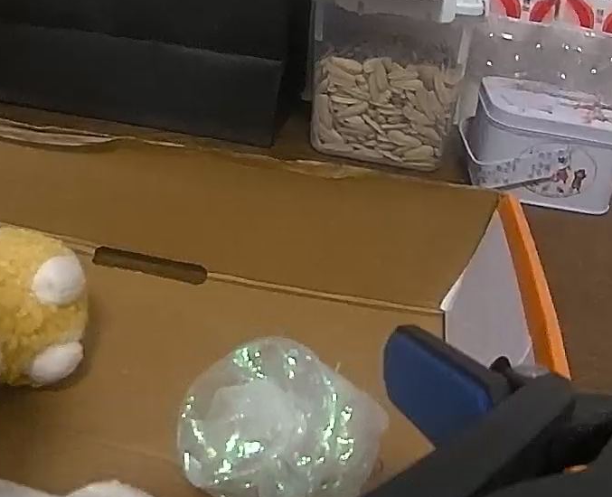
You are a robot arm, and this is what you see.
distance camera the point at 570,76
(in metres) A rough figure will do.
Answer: 0.48m
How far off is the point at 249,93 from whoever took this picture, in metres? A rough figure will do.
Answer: 0.46m
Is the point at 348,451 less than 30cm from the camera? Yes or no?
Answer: yes
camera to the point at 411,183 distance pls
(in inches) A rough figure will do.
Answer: 12in
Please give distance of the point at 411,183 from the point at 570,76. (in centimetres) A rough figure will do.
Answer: 26cm
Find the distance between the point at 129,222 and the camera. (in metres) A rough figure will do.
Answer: 0.32m
